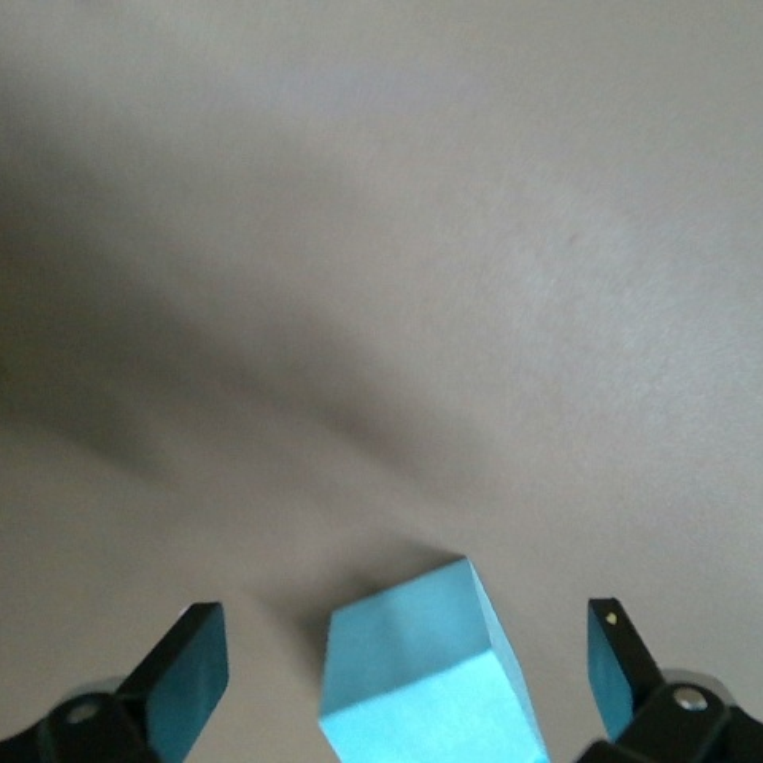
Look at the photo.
<question>Is the gripper pointing at the blue cube tightly enough, meaning within 1.9 cm? (yes/no)</question>
<answer>no</answer>
